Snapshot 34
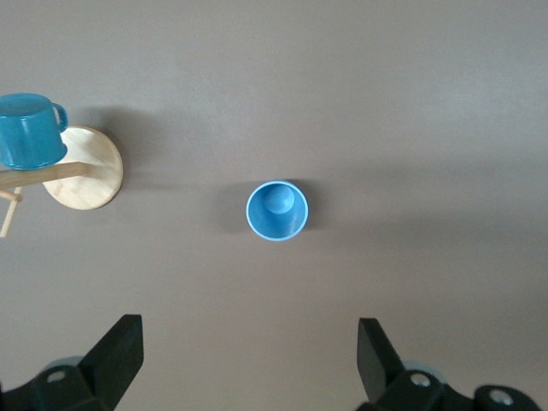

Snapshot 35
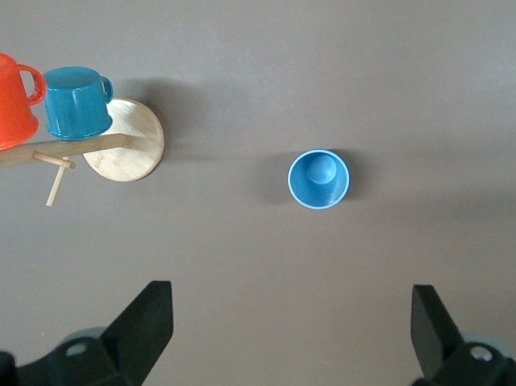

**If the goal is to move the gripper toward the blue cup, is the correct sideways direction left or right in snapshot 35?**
left

